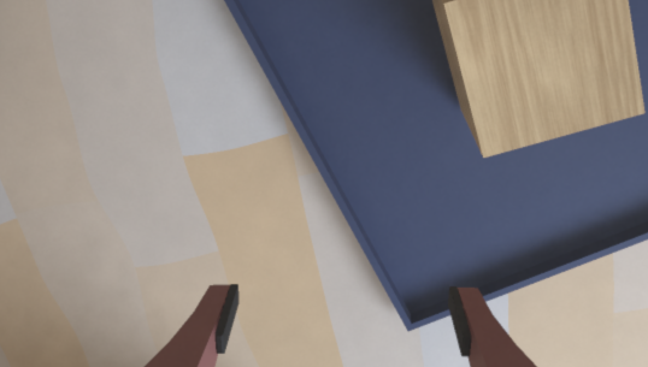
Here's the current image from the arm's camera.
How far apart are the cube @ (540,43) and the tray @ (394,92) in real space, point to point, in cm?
7.3
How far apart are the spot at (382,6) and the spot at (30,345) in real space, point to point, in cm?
23.6
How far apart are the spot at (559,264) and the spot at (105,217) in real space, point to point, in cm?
20.1
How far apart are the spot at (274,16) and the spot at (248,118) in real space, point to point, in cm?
4.5
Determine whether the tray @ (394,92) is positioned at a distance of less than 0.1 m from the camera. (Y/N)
N
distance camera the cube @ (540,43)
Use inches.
7.5
